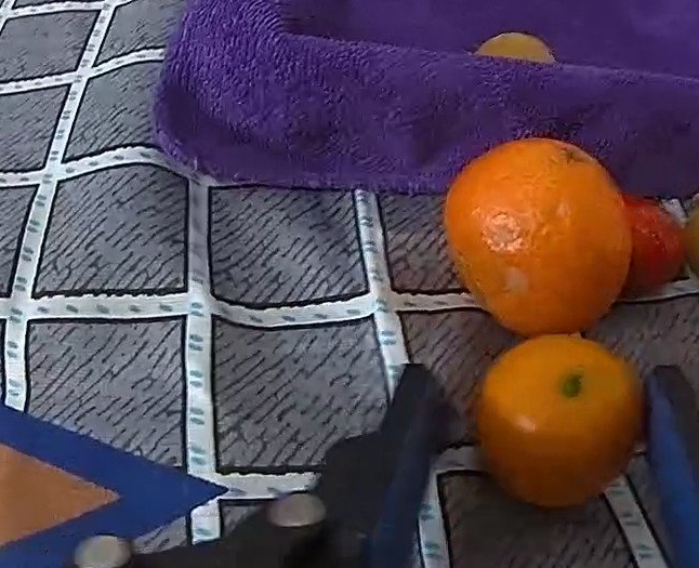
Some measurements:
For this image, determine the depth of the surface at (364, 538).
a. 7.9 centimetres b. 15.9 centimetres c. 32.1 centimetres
a.
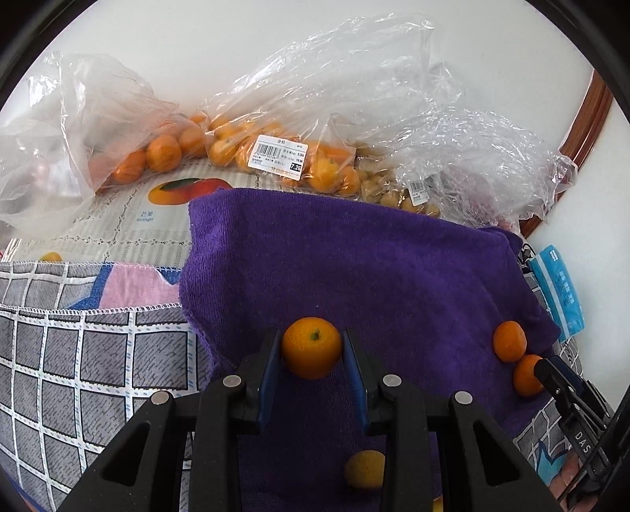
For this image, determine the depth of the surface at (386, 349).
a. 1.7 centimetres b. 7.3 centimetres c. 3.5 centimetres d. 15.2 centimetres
d.
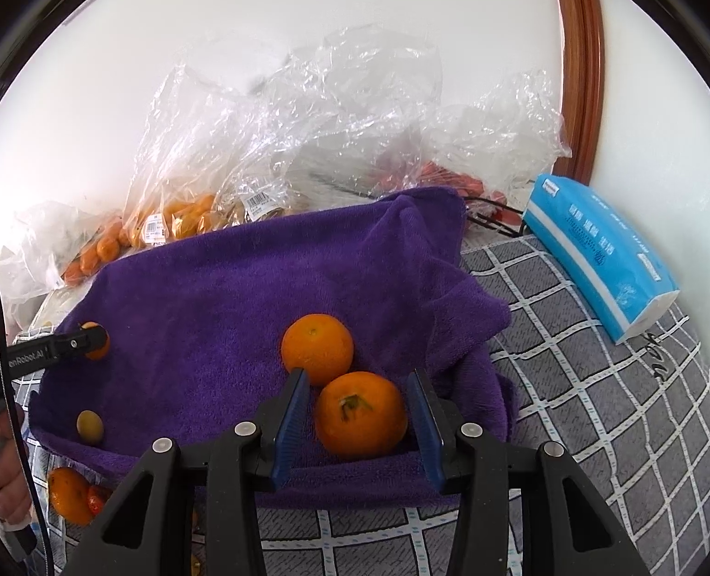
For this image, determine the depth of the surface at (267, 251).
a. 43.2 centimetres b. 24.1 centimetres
b.
